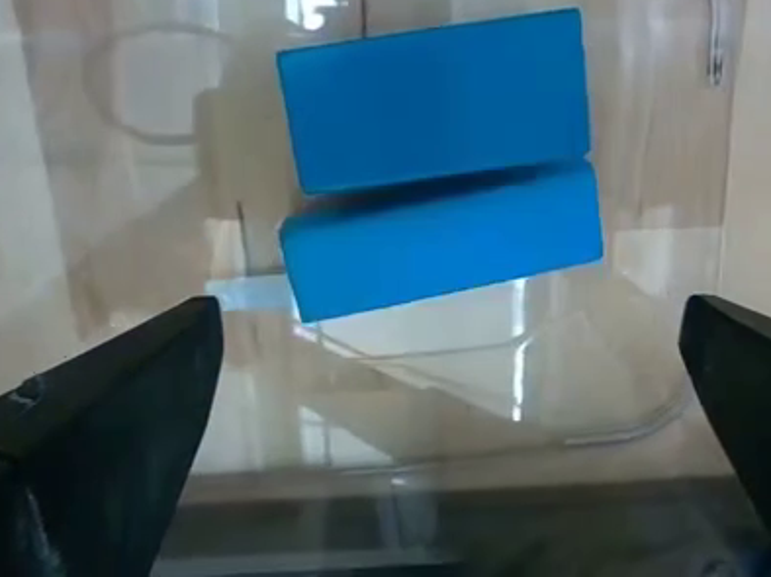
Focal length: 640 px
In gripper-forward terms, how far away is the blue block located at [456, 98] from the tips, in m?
0.032 m in the pointing direction.
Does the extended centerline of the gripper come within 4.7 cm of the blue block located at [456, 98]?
Yes.
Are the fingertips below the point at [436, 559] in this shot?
No.
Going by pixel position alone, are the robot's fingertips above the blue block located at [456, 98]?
No.
